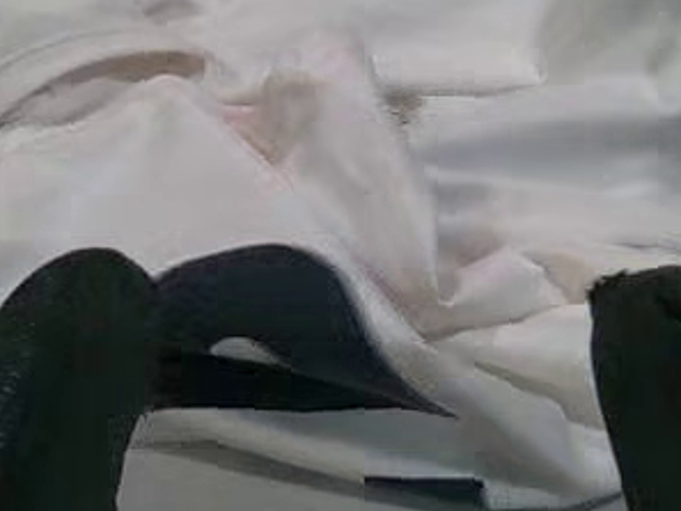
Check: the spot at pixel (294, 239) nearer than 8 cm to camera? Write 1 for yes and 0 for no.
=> 0
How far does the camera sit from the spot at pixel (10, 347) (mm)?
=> It's roughly 75 mm from the lens.
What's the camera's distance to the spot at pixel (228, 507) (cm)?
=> It's roughly 18.9 cm from the lens.
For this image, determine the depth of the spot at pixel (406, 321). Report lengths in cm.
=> It's roughly 19.1 cm from the lens.
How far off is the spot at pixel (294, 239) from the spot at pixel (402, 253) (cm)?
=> The distance is about 2.2 cm.
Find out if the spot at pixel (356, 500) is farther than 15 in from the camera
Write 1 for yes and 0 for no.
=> 0
